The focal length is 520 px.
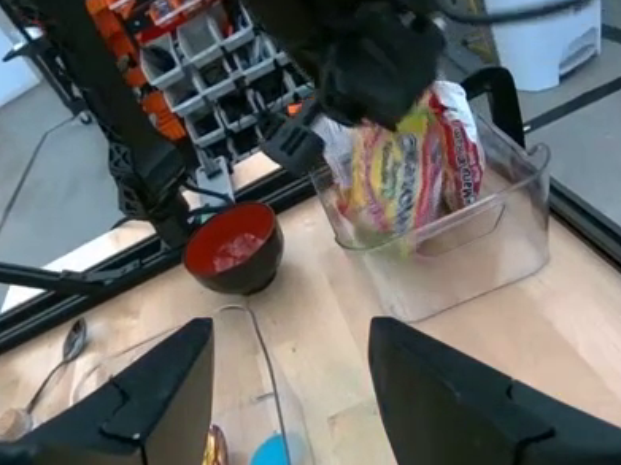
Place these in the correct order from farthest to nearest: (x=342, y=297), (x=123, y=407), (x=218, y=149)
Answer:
(x=218, y=149)
(x=342, y=297)
(x=123, y=407)

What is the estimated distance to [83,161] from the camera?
354.0 centimetres

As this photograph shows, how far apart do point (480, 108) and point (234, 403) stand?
1.514 ft

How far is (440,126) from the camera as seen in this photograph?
0.480m

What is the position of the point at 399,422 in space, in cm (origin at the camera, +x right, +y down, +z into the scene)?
(1.5, 3.4, 9.2)

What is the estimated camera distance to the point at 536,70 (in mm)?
2041

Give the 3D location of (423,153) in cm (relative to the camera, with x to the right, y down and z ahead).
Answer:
(9.9, -7.1, 48.1)

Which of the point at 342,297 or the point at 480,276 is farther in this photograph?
the point at 342,297

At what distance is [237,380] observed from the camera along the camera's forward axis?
0.485 metres

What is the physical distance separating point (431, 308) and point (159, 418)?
1.363 feet

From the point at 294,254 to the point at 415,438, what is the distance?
507mm

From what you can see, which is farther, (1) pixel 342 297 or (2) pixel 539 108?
(2) pixel 539 108

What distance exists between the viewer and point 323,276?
548mm

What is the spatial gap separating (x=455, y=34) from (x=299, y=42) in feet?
7.875

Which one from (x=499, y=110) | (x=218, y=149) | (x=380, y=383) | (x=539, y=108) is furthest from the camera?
(x=218, y=149)

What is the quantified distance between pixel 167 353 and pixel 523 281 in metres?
0.418

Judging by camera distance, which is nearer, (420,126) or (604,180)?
(420,126)

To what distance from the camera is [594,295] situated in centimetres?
41.5

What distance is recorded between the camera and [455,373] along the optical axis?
0.079 metres

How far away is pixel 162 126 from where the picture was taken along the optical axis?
2.603m

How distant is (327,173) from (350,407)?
0.873 ft

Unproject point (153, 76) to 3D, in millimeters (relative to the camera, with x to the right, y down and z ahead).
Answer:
(-647, -639, 2060)

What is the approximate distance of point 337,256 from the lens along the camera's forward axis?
0.564 meters
